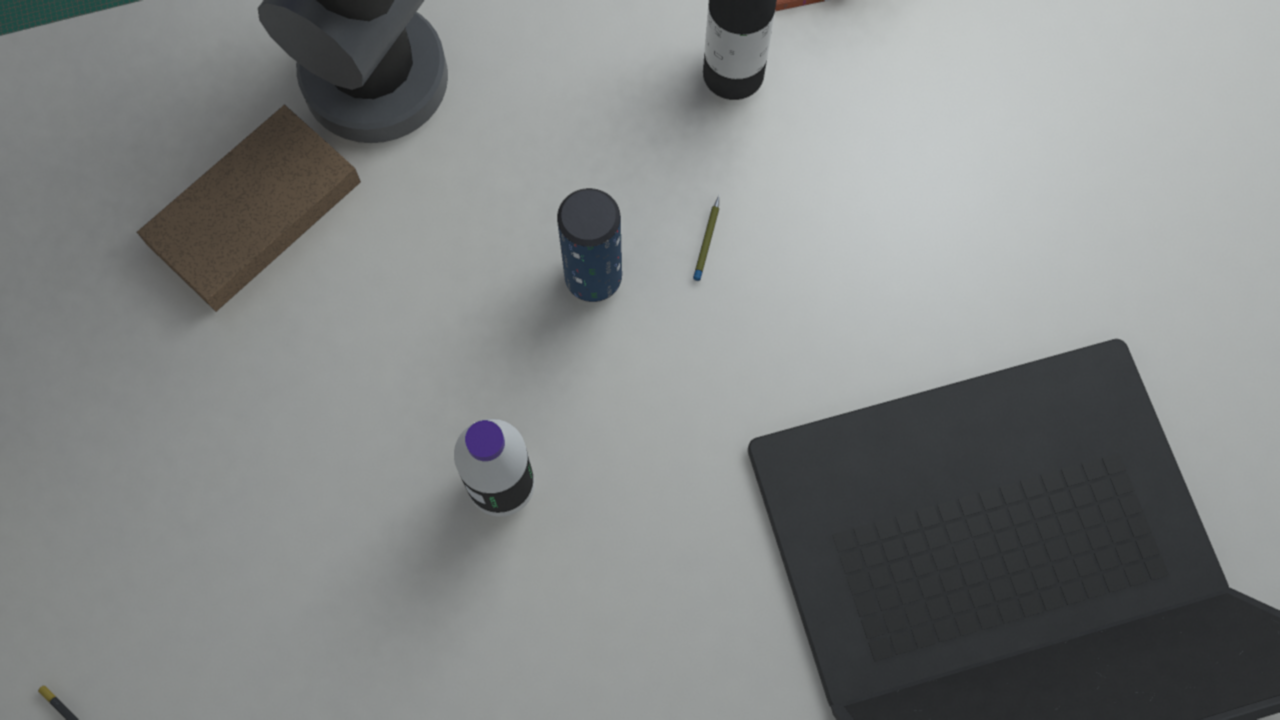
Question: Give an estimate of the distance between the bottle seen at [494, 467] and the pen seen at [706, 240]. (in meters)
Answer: 0.32 m

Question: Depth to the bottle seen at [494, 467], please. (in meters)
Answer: 1.11 m

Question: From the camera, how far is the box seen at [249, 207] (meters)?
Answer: 1.28 m

